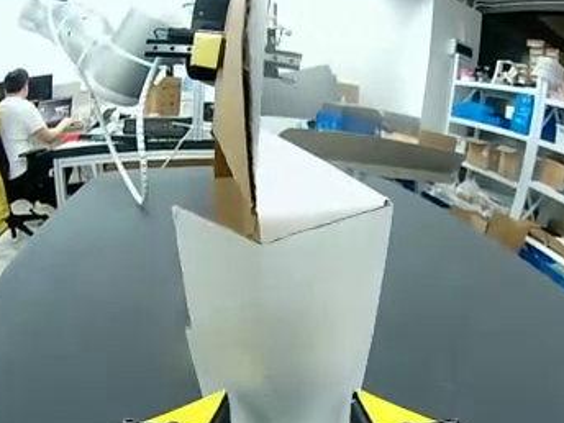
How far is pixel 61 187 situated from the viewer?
48.83 inches

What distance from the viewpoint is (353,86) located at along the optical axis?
11.163 ft

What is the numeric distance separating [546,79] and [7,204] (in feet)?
13.03

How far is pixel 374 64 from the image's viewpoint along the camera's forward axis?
3418 mm

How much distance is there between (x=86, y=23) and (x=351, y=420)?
2.155ft

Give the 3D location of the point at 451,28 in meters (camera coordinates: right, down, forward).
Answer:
(1.824, -2.143, 3.151)

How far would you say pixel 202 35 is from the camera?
0.681 ft

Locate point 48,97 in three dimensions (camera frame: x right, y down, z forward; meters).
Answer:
(-2.150, -1.170, 2.571)

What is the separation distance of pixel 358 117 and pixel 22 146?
7.621 feet

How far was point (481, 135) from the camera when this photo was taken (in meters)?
3.05

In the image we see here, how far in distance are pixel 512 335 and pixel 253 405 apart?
28.2 cm

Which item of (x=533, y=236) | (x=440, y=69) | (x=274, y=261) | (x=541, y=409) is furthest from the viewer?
(x=440, y=69)

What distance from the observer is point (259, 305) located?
7.7cm

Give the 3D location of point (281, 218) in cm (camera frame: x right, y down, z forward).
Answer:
(0.0, 0.2, 7.6)

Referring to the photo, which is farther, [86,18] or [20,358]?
[86,18]

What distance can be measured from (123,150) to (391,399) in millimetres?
1363

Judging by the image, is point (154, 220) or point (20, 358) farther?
point (154, 220)

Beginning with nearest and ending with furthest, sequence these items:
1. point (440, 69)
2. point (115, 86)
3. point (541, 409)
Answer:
point (541, 409), point (115, 86), point (440, 69)

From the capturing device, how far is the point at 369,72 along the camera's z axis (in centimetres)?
343.7

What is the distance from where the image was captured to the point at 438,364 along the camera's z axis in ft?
0.71

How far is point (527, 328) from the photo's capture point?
0.27m

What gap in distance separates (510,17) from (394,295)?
14.104 ft

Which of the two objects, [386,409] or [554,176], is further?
[554,176]
